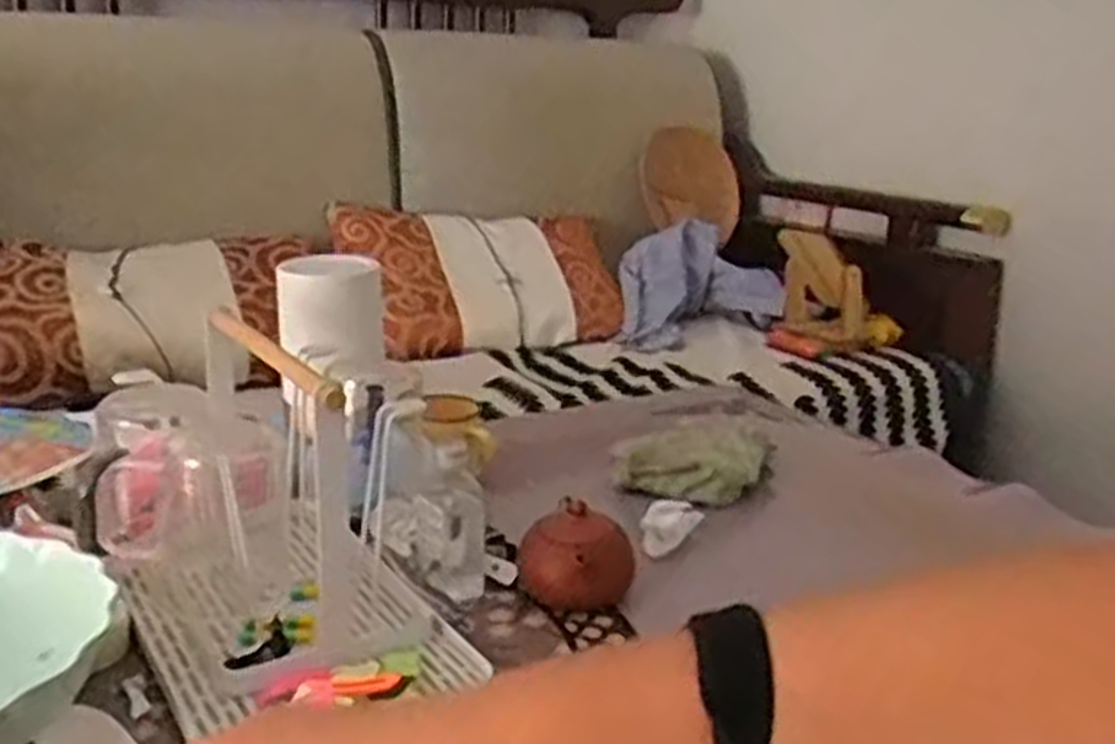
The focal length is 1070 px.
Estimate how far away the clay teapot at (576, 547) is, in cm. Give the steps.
Opposite edges: (516, 557), (635, 557)
True span ≈ 8.9 cm
Span in the image = 635 − 516 = 119 px
Depth = focal length × true span / span in the image = 1070 × 8.9 / 119 = 80.0 cm
